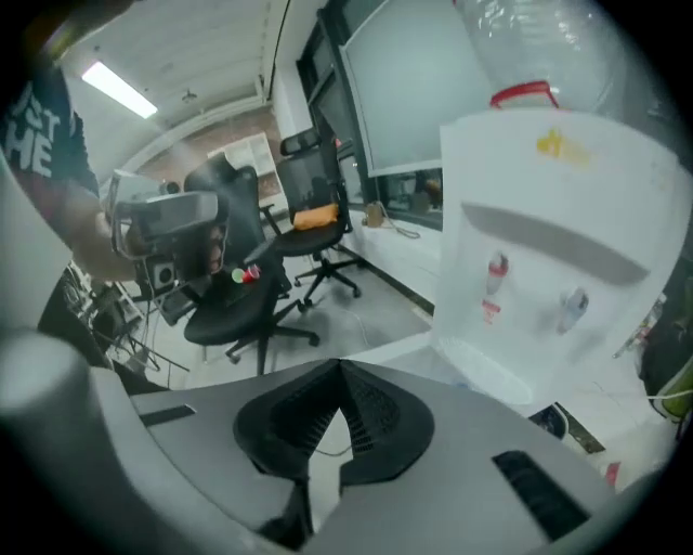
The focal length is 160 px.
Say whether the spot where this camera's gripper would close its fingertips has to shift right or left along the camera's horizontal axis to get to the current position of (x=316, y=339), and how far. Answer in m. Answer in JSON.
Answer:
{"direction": "left", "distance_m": 0.159}

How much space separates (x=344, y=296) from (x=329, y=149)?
3.704 feet

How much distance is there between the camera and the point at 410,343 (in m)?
0.40

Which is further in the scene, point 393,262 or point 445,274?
point 393,262

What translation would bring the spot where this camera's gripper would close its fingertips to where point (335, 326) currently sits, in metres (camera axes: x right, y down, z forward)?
(-0.057, 0.252, 0.902)

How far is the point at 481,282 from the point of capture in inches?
8.12

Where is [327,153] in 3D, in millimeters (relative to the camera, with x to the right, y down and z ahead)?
(-133, -937, 1046)

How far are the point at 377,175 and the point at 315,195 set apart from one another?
57.4 cm

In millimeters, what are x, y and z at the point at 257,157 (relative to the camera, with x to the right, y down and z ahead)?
(-1446, -1985, 2132)

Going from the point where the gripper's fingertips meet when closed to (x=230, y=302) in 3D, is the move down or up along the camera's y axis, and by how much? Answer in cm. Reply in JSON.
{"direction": "down", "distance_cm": 6.2}

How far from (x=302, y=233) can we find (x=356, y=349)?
841 millimetres

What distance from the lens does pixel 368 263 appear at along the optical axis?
146.9 cm

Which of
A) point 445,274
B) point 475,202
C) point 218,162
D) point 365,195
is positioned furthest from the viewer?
point 365,195

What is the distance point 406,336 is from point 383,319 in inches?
7.13

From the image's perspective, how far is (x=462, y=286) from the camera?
243mm

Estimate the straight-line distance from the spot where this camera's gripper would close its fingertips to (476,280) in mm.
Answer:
239

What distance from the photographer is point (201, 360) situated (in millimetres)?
908

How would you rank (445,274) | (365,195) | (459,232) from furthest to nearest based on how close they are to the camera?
(365,195)
(445,274)
(459,232)

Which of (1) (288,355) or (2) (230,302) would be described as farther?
(1) (288,355)

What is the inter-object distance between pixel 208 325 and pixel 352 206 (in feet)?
6.32

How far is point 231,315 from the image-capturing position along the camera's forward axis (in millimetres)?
591

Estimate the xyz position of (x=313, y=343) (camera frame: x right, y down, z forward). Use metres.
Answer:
(-0.185, 0.374, 0.903)

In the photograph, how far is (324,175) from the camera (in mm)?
1118

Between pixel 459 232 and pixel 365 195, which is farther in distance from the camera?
pixel 365 195

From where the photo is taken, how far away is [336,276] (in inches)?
49.88

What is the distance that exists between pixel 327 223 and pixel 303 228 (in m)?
0.20

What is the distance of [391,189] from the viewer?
133.8cm
